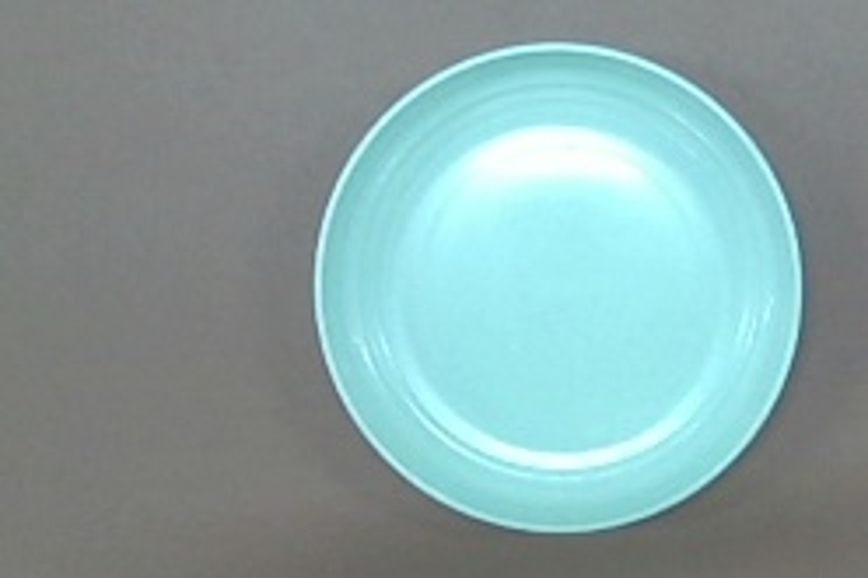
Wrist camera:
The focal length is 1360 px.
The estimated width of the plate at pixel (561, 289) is 20 cm.
